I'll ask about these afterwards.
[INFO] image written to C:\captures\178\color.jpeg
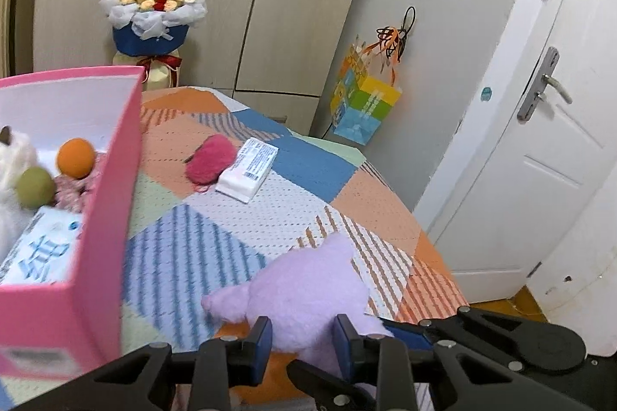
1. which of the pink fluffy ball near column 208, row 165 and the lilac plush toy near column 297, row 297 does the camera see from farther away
the pink fluffy ball
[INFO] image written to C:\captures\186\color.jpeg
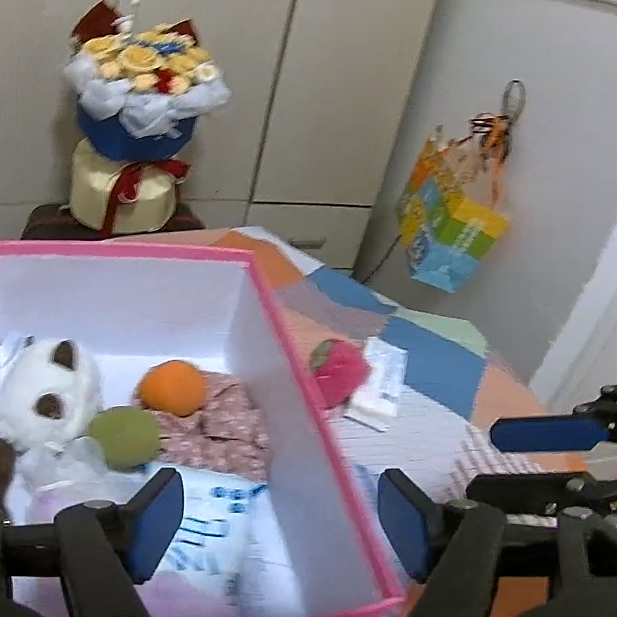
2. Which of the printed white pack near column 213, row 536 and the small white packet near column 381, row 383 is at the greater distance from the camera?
the small white packet
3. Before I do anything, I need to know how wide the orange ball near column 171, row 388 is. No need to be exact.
5 centimetres
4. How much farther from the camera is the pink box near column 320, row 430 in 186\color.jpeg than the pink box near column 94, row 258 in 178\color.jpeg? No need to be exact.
15 centimetres
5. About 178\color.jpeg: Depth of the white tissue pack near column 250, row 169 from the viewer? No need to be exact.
35 centimetres
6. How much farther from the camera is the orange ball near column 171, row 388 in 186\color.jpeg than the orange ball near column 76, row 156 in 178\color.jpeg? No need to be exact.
11 centimetres
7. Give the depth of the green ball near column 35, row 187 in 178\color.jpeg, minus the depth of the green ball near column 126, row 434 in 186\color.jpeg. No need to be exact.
-11 centimetres
